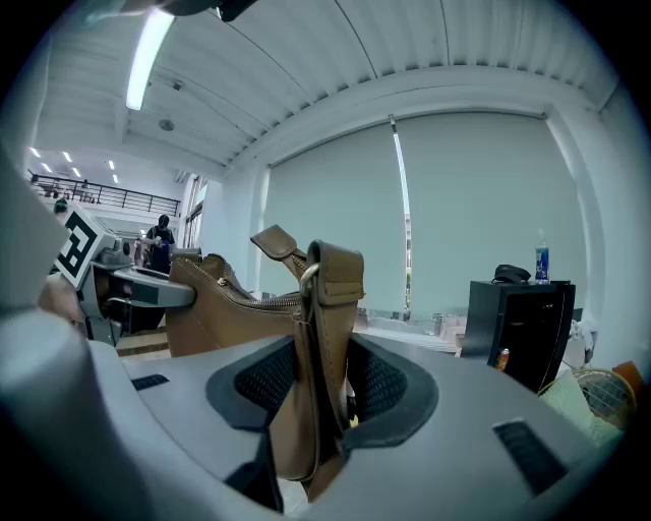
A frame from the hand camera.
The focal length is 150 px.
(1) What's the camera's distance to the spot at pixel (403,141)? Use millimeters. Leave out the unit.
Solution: 1107
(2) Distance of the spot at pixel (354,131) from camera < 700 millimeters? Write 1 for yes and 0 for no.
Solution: 0
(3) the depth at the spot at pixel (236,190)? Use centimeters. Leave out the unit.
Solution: 208.7
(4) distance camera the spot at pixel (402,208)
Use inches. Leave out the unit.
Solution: 44.5
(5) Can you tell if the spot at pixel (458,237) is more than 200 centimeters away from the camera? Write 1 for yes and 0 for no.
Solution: 0
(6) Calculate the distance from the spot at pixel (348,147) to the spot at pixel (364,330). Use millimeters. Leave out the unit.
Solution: 1982
